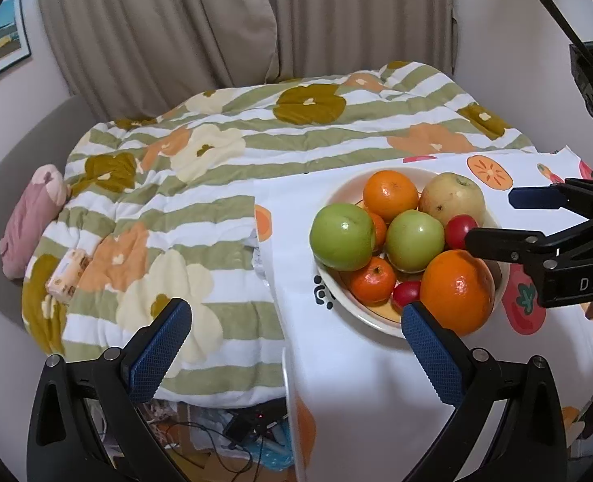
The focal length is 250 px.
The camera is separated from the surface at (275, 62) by 0.890 m.
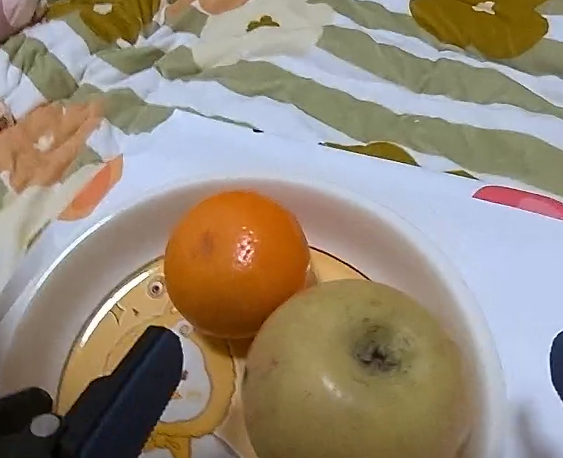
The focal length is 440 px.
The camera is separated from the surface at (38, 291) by 0.178 m.
